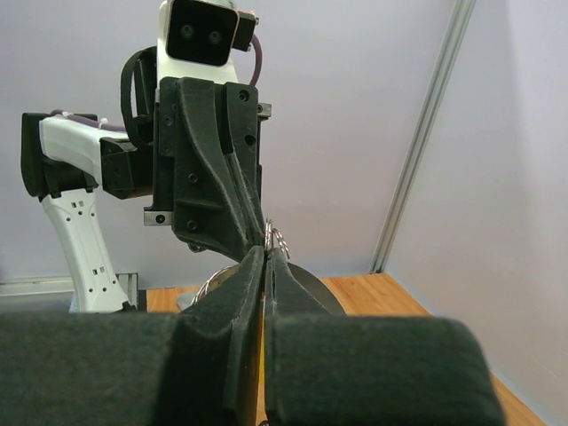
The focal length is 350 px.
the depth at the spot at (303,107)? Measure in centimetres. Just the number. -> 82.0
The spot at (535,367) further away than the spot at (135,263)? -> No
When you look at this picture and think about how far things are from the camera, which would you say is nearer, the spot at (23,51) or the spot at (291,69)? -> spot at (23,51)
What's the depth of the spot at (523,239) in this frame? Measure in centimetres. Just the number. -> 71.7
Distance, the spot at (303,107) to the spot at (135,263)? Measure in centimetres. Just the number. -> 55.5
The spot at (523,239) from the spot at (535,367), distance? Measure in centimetres. Just the number. -> 25.9
